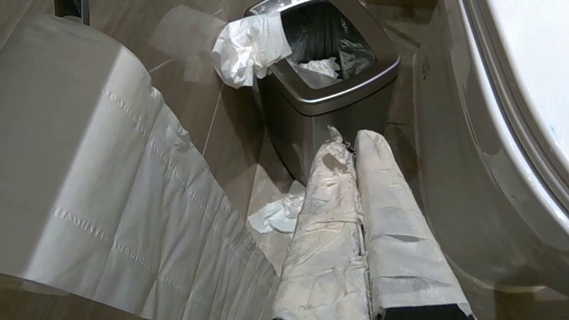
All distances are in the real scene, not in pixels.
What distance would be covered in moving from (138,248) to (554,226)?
1.060 feet

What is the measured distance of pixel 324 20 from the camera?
709 mm

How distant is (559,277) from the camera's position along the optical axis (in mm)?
392

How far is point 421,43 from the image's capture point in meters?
0.998

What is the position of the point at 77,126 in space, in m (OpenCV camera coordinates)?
(-0.078, -0.013, 0.161)

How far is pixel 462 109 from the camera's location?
1.536 feet

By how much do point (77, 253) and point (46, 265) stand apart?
0.014m

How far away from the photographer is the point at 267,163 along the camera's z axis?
2.893 feet

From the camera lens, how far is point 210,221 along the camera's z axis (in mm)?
288

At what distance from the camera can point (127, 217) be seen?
0.621 ft

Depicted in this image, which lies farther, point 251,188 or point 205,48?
point 251,188

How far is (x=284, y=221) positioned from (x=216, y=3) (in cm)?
41.7

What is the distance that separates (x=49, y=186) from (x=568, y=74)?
0.398 m

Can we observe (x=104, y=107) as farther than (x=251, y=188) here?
No

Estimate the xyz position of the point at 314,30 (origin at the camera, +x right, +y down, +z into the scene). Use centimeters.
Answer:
(5.4, -22.9, 73.3)

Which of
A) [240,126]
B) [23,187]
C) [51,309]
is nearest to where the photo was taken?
[23,187]

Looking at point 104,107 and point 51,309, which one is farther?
point 51,309

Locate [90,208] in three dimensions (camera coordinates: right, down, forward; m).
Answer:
(-0.074, 0.019, 0.163)

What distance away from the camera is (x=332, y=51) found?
2.448ft

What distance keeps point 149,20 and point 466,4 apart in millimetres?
335

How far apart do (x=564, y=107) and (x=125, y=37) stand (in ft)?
1.229

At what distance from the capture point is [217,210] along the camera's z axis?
0.301 m

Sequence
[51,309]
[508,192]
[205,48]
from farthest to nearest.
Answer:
[205,48] → [508,192] → [51,309]
